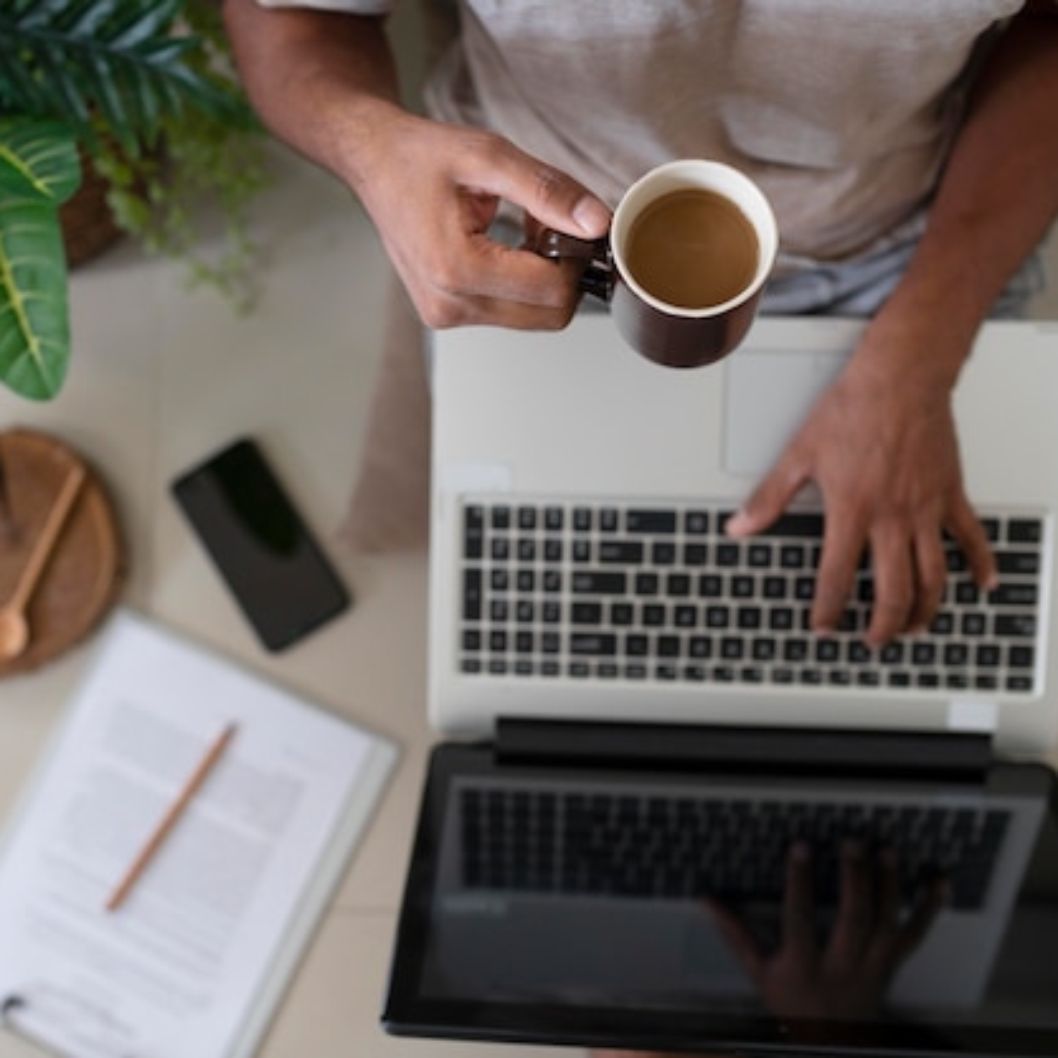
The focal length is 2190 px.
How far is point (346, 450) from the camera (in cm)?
155.9
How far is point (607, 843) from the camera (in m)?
1.249
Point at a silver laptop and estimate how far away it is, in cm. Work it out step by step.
Position in the image: (742, 726)
Edge pixels: (437, 338), (1016, 1054)
Size in pixels = √((1016 − 437)² + (1054 − 338)²) = 921 px
Actual size ≈ 52.9 cm
Depth = focal length × actual size ÷ size in pixels = 2190 × 52.9 ÷ 921 = 125.8 cm
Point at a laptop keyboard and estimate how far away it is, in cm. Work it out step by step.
Position in the image: (721, 605)
Edge pixels: (463, 584), (1036, 630)
Size in pixels = √((1036 − 463)² + (630 − 584)²) = 575 px
Actual size ≈ 33.2 cm
Depth = focal length × actual size ÷ size in pixels = 2190 × 33.2 ÷ 575 = 126.4 cm
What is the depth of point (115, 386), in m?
1.568
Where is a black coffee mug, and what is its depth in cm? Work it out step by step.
Position in the image: (683, 300)
Edge pixels: (610, 305), (772, 211)
Size in pixels = √((772 − 610)² + (305 − 211)²) = 187 px
Actual size ≈ 8.6 cm
Depth = focal length × actual size ÷ size in pixels = 2190 × 8.6 ÷ 187 = 100.7 cm
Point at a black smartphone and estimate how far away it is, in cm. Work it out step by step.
Position in the image: (260, 544)
Edge pixels: (209, 460), (310, 630)
Size in pixels = √((310 − 209)² + (630 − 460)²) = 198 px
Actual size ≈ 13.9 cm
Depth = focal length × actual size ÷ size in pixels = 2190 × 13.9 ÷ 198 = 153.7 cm
